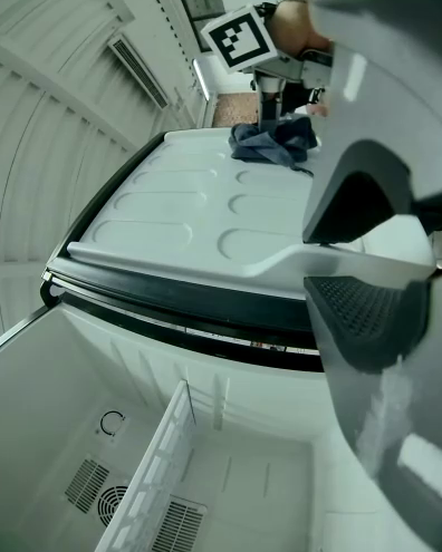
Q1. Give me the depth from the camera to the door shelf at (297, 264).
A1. 11.7 centimeters

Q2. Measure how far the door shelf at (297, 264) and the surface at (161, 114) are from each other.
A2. 373.6 centimeters

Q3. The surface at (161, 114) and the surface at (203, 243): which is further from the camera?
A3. the surface at (161, 114)

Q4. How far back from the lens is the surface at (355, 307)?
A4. 7.3 centimeters

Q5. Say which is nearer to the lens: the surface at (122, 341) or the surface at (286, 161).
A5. the surface at (122, 341)

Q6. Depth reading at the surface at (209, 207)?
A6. 19.4 centimeters

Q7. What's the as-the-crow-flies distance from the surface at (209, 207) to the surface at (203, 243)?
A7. 5.4 centimeters

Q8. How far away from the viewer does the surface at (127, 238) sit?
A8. 18.7 centimeters

